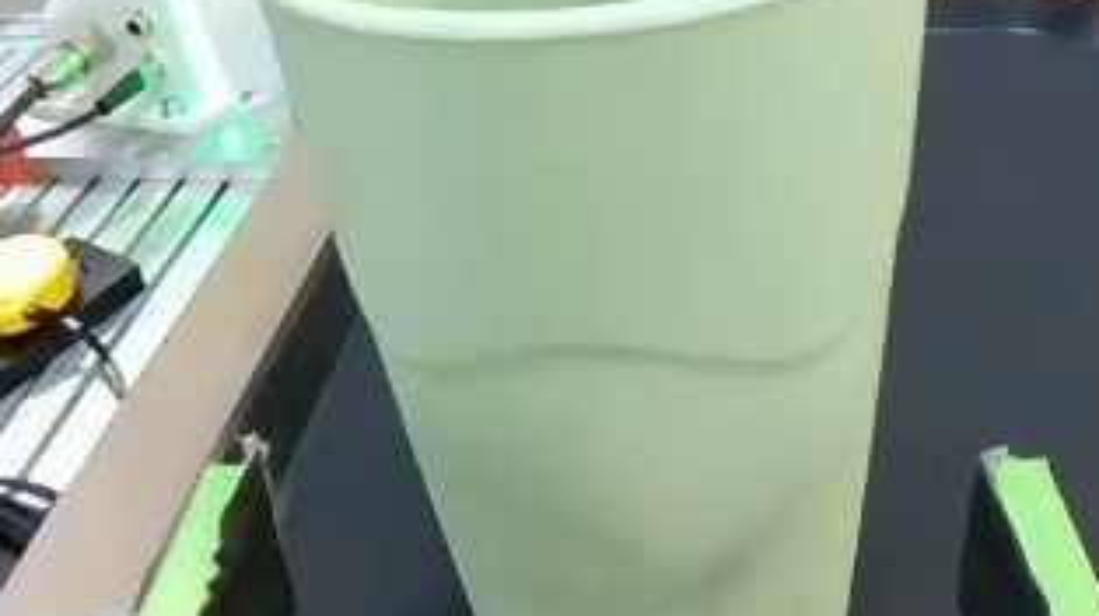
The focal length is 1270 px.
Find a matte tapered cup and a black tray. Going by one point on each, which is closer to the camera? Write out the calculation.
Matte tapered cup: pixel (582, 29), depth ≈ 12.1 cm
Black tray: pixel (1097, 302), depth ≈ 31.6 cm
Compare the depths: 12.1 < 31.6
Closer: matte tapered cup
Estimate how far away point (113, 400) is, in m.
0.544
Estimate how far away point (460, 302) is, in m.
0.147
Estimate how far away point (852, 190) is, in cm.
14.6
